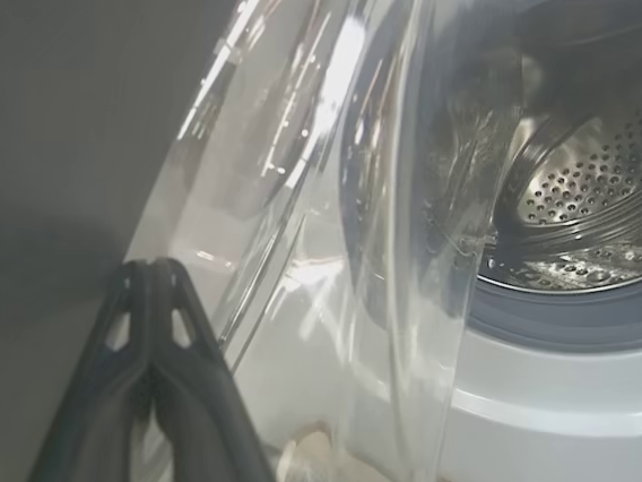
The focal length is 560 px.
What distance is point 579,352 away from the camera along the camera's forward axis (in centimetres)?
53.5

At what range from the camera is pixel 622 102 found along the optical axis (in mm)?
463

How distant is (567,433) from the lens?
0.557 metres

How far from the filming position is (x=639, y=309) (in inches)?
20.58

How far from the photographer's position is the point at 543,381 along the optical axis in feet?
1.804

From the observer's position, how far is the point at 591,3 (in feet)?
1.312

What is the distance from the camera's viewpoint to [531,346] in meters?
0.540

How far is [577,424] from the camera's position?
21.81 inches

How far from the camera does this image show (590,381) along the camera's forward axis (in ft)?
1.771

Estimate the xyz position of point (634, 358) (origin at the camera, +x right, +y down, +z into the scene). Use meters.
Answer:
(0.240, 0.090, 0.525)
